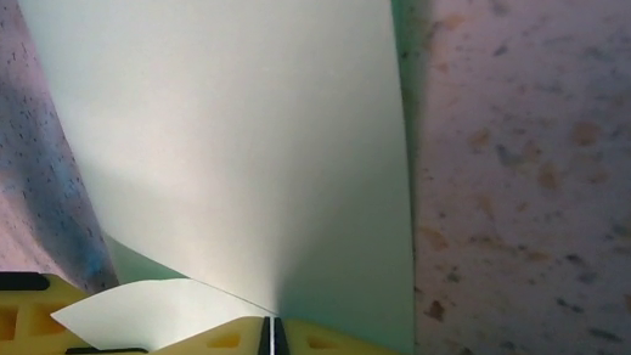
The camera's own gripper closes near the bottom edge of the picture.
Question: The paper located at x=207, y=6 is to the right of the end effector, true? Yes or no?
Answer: no

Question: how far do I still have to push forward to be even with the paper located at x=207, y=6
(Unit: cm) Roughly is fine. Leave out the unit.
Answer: 1

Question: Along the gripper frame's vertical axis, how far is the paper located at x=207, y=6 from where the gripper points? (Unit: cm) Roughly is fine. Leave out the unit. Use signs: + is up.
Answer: 6

